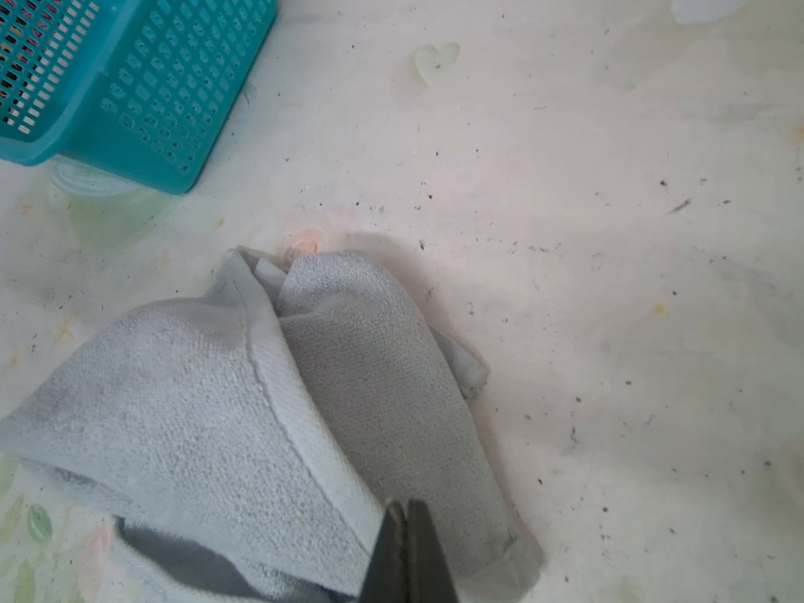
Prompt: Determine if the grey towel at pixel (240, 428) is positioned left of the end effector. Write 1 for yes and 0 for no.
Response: 1

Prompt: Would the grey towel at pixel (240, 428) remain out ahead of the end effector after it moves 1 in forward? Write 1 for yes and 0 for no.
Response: 1

